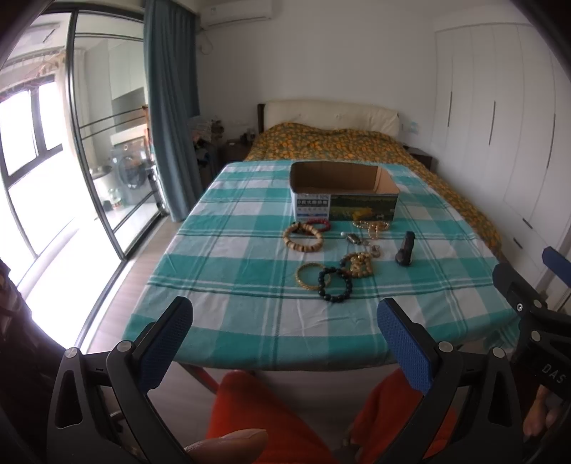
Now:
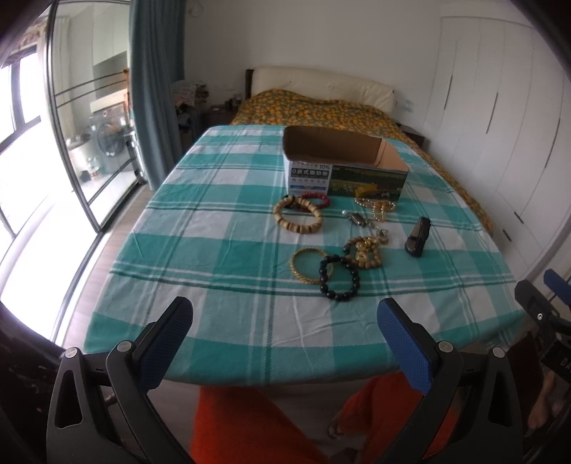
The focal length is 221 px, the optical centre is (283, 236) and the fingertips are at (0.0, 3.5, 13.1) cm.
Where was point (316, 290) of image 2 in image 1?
[315, 295]
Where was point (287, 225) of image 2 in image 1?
[293, 245]
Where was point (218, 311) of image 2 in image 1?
[238, 311]
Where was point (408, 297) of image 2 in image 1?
[397, 299]
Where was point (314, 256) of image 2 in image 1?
[316, 269]
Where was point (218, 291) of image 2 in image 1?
[238, 296]
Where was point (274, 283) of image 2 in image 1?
[282, 290]
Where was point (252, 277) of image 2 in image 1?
[265, 286]
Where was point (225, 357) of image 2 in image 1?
[242, 344]
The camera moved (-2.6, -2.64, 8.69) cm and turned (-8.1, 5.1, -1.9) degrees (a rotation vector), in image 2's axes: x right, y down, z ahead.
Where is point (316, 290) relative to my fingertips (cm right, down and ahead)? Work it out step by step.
Match in image 1: (315, 295)
Lens distortion: small
Corrected for the turn = (315, 295) rotated by (8.1, -5.1, 1.9) degrees = (293, 263)
Parallax in y = 263 - 290 = -27 px
Pixels from centre = 263 - 236 = 27 px
Depth = (focal length × move down - pixels from centre × move ahead) / parallax = (221 × (-2.64) - 27 × 8.69) / (-27) = (-583.44 - 234.63) / (-27) = -818.07 / (-27) = 30.3 cm
Right of the camera ≈ 4.6 cm
Down from the camera ≈ 7.6 cm
From the fingertips = (right, down, depth) - fingertips = (4.6, 7.6, 30.3) - (0.0, 3.5, 13.1) = (4.6, 4.1, 17.2) cm
Between the fingers? no
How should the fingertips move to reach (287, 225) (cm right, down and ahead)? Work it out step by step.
Match in image 1: (293, 245)
Lens distortion: too large to triangulate
Depth ≈ 38.2 cm
Right of the camera = (x - centre x) × depth / focal length = (287 - 283) × 38.2 / 221 = 0.7 cm
Down from the camera = (y - centre y) × depth / focal length = (225 - 236) × 38.2 / 221 = -1.9 cm
From the fingertips = (right, down, depth) - fingertips = (0.7, -1.9, 38.2) - (0.0, 3.5, 13.1) = (0.7, -5.4, 25.1) cm
Between the fingers? no
